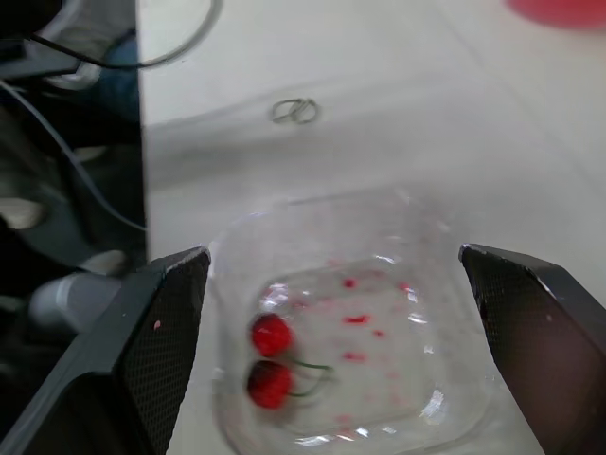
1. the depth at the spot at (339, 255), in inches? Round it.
11
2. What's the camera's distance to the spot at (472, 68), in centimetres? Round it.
41
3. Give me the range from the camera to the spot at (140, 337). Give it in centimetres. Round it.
6
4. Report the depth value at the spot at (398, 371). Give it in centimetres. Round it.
24
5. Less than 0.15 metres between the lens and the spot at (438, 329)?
no
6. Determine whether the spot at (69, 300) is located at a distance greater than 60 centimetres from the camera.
no
